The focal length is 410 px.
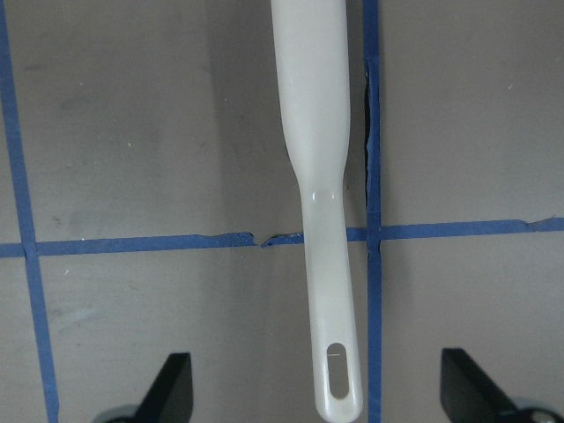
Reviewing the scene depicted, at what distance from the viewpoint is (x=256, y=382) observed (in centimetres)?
30.1

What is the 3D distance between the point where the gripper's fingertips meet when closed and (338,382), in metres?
0.059

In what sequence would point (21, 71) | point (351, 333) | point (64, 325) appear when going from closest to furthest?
point (351, 333) < point (21, 71) < point (64, 325)

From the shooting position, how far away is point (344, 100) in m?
0.221

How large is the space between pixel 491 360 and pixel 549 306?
0.058 meters

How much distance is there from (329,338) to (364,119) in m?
0.144

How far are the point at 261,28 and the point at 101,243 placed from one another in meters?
0.179

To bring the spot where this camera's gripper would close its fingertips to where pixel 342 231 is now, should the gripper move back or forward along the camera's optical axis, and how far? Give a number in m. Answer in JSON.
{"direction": "forward", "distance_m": 0.058}

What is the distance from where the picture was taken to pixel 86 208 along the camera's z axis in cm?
27.7

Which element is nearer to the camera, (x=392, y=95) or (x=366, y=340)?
(x=392, y=95)

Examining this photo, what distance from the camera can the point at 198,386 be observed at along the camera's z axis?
30.1cm

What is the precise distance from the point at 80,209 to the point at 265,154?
0.131m

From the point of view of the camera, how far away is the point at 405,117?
0.891 ft

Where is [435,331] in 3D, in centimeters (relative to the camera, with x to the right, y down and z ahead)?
(10.9, 9.0, 29.8)

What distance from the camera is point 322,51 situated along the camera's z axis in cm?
21.5

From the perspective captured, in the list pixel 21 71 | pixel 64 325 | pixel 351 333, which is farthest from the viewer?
pixel 64 325

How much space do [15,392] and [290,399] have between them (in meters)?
0.203

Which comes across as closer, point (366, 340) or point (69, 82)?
point (69, 82)

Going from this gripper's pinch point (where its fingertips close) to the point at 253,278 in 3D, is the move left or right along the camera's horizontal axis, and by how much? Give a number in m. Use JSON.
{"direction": "left", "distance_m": 0.035}

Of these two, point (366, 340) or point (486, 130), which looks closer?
point (486, 130)

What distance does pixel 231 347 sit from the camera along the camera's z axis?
29.6cm

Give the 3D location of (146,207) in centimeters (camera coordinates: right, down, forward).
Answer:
(-9.6, -0.1, 27.8)

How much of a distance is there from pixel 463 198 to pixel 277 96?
146 millimetres

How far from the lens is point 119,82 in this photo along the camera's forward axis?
26.4cm

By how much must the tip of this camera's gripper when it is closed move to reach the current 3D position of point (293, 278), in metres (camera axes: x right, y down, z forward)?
(-0.006, -0.011, 0.129)

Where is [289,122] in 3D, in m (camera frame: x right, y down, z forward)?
(0.001, -0.047, 0.220)

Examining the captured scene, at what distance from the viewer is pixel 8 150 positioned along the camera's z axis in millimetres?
269
